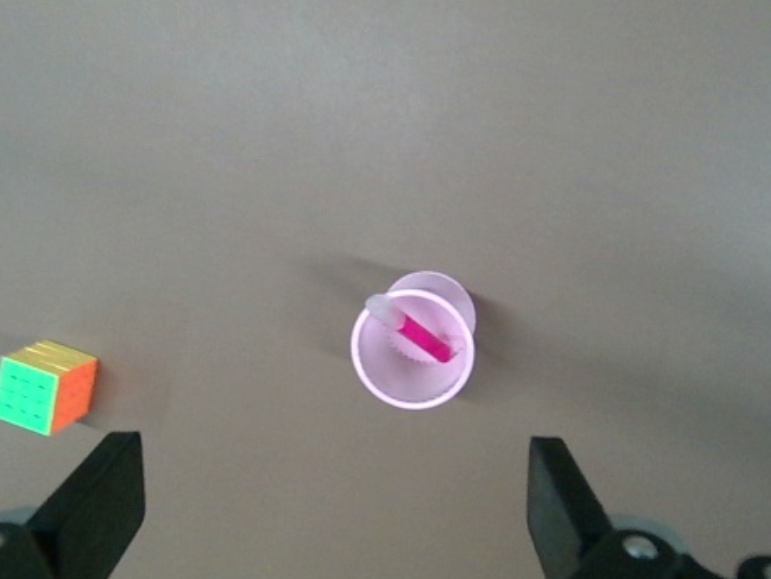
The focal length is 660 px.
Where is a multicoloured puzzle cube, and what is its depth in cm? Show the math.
Pixel: (46, 380)
Opposite edges: (35, 431), (53, 343)
Span in pixels = √((53 − 35)² + (431 − 343)²) = 90 px
Actual span ≈ 8.3 cm
Distance from the camera = focal length × actual span ÷ span in pixels = 660 × 8.3 ÷ 90 = 60.9 cm
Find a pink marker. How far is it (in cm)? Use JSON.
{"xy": [381, 305], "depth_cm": 46.4}
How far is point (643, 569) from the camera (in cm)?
9.9
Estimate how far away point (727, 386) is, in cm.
52.7
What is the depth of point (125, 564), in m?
0.653
